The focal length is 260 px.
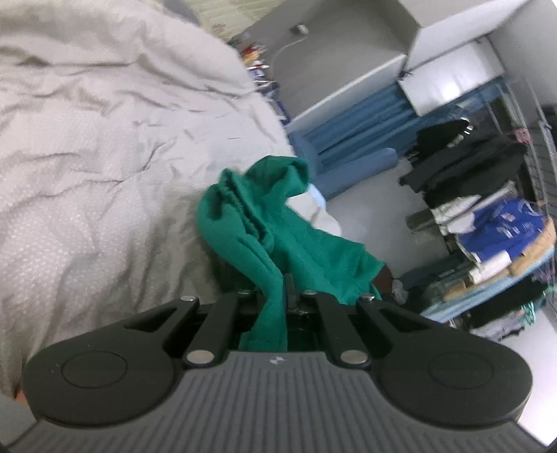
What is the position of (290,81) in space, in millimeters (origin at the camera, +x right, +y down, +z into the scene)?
(72, -779, 1336)

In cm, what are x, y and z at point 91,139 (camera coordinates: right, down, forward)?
(-22.7, -9.6, 24.8)

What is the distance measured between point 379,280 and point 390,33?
195.7 cm

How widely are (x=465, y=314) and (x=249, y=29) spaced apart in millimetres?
2310

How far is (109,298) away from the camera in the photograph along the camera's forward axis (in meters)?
0.202

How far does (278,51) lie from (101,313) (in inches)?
59.84

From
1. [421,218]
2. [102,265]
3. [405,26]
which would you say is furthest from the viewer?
[421,218]

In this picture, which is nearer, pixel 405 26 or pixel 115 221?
pixel 115 221

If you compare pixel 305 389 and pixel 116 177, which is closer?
pixel 305 389

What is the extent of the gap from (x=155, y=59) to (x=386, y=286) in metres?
2.220

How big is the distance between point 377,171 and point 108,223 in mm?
1664

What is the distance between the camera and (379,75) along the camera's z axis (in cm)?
129.5

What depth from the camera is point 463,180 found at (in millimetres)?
1110

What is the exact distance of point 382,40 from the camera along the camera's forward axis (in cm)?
109.2

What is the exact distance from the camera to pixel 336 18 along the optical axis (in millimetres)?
1126

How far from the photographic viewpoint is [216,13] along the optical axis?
0.725m

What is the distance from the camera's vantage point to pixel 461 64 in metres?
1.461

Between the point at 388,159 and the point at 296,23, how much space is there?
3.121 ft

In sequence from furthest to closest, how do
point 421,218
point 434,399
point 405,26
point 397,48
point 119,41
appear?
point 421,218
point 397,48
point 405,26
point 119,41
point 434,399

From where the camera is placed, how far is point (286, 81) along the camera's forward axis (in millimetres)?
1340

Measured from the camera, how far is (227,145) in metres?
0.571

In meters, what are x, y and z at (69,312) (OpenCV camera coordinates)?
(-0.174, 0.078, 0.157)

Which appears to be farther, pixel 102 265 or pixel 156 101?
pixel 156 101
